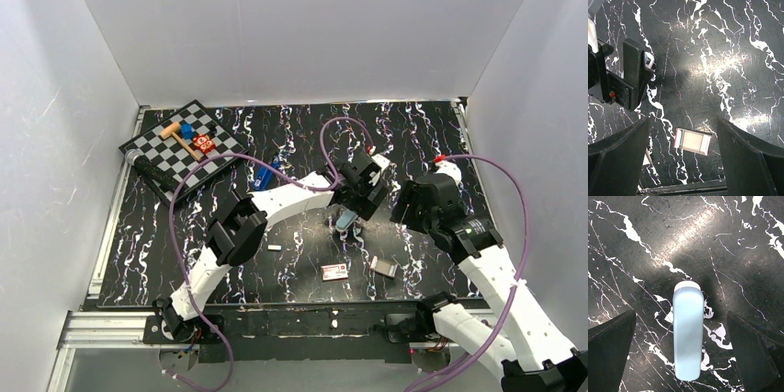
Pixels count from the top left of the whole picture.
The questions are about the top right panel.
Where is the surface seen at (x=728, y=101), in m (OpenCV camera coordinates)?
(0.080, 0.007, 0.300)

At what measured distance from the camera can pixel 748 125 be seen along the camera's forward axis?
296mm

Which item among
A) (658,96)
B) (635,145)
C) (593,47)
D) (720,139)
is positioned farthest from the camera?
(658,96)

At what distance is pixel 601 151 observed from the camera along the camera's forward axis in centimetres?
6.9

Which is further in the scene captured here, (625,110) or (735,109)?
(625,110)

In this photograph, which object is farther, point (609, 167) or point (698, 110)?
point (698, 110)

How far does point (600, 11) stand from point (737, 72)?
31.1cm

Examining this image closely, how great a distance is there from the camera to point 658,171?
1.104 feet

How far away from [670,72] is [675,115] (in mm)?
86

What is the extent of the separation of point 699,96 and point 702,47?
0.094 meters

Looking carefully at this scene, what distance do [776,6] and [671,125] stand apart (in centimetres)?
28.5

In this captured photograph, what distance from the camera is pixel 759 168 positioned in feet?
0.214

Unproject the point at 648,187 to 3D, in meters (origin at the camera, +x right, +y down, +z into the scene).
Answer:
(-0.082, 0.195, 0.344)

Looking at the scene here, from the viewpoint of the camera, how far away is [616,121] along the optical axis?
34.7 centimetres

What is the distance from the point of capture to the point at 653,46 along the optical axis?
1.048ft

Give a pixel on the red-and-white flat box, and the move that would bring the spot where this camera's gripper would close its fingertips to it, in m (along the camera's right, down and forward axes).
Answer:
(693, 141), offset (0.018, 0.064, 0.166)

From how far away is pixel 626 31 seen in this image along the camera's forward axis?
12.92 inches

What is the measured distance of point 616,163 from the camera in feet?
0.253
